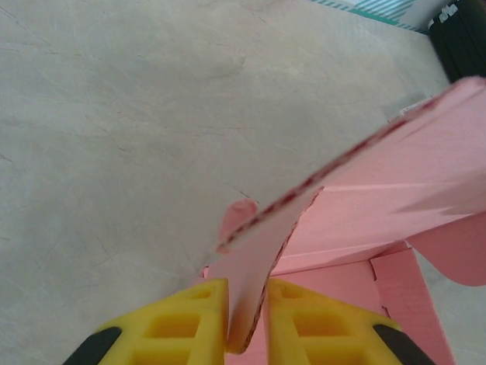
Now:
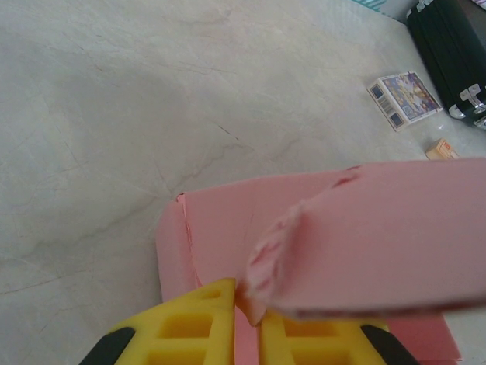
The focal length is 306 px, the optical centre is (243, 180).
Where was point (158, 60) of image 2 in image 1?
[177, 129]
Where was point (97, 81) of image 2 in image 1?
[120, 164]
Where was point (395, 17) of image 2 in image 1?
[416, 28]
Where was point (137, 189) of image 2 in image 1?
[165, 273]
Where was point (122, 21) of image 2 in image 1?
[139, 91]
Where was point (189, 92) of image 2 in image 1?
[208, 159]
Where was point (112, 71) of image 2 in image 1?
[134, 150]
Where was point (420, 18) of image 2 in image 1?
[443, 28]
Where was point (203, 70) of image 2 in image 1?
[221, 131]
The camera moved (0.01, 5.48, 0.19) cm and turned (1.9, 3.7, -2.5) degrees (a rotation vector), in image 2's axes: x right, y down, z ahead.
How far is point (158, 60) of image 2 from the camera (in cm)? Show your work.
In image 1: (177, 129)
Lens distortion: small
Corrected for the turn = (177, 129) rotated by (-1.9, -3.7, 2.5) degrees = (159, 135)
Disparity in y = 135 - 60 = 75 px
Pixels from centre = 135 - 180 = -45 px
Depth = (focal length * move down - pixels from centre * move ahead) / disparity = (306 * 5.48 - (-45) * 0.19) / 75 = (1676.88 - (-8.55)) / 75 = 1685.43 / 75 = 22.5 cm
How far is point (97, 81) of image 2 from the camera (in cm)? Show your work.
In image 1: (120, 164)
Lens distortion: small
Corrected for the turn = (120, 164) rotated by (-1.9, -3.7, 2.5) degrees = (97, 168)
Disparity in y = 168 - 81 = 87 px
Pixels from centre = 168 - 180 = -12 px
Depth = (focal length * move down - pixels from centre * move ahead) / disparity = (306 * 5.48 - (-12) * 0.19) / 87 = (1676.88 - (-2.28)) / 87 = 1679.16 / 87 = 19.3 cm
